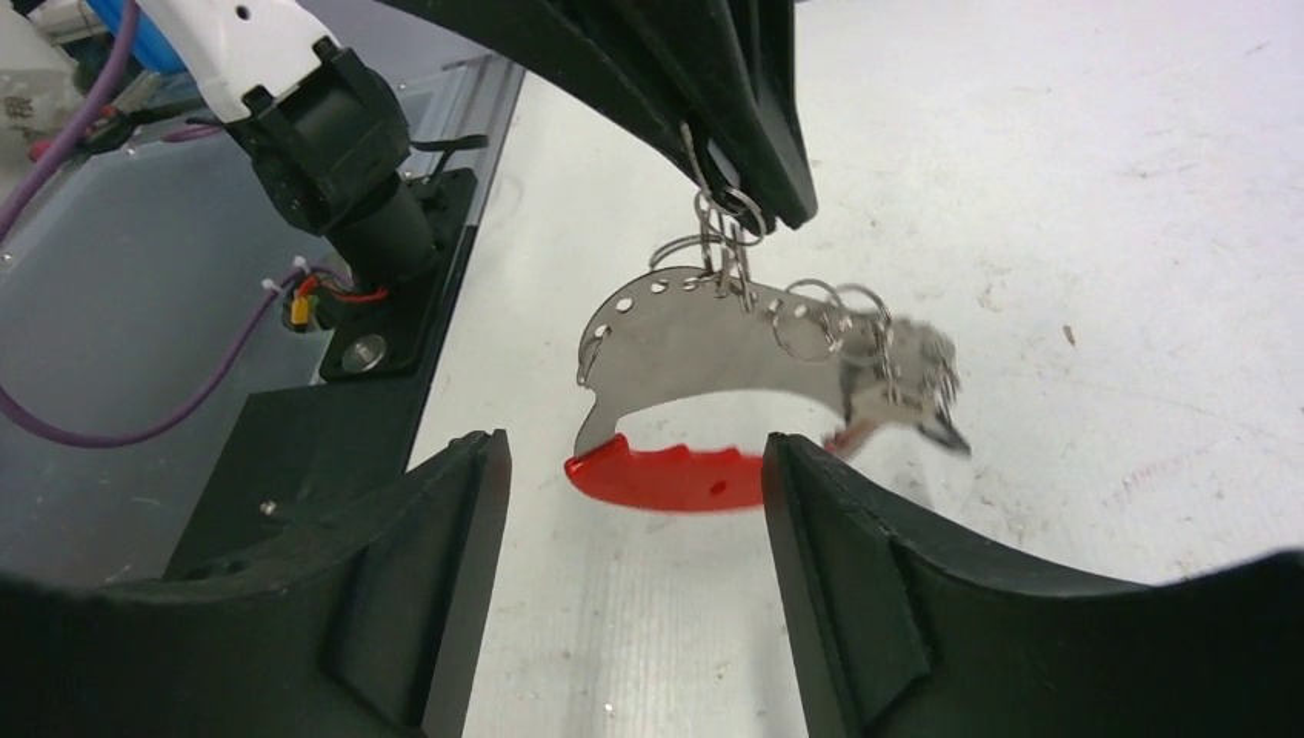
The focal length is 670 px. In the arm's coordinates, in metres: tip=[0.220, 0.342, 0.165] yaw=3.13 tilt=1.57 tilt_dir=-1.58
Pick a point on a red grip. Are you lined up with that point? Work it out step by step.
Red grip: pixel (677, 480)
Going straight down, the gripper lands at: (731, 658)
Gap right in the picture ≈ -0.002 m
Gap up in the picture ≈ 0.028 m
Picture right, in the arm's axes = (cos(yaw), sin(yaw)) = (cos(3.13), sin(3.13)) = (-1.000, 0.012)
Picture up, in the arm's axes = (-sin(yaw), cos(yaw)) = (-0.012, -1.000)
Move = gap right × picture right + gap up × picture up = -0.002 × (-1.000, 0.012) + 0.028 × (-0.012, -1.000) = (0.002, -0.028) m
New position = tip + move = (0.220, 0.342) + (0.002, -0.028) = (0.222, 0.314) m
Length of the move = √(0.002² + (-0.028)²) = 0.028 m
Lined up (within 0.02 m)? 0.028 ≥ 0.02, so no
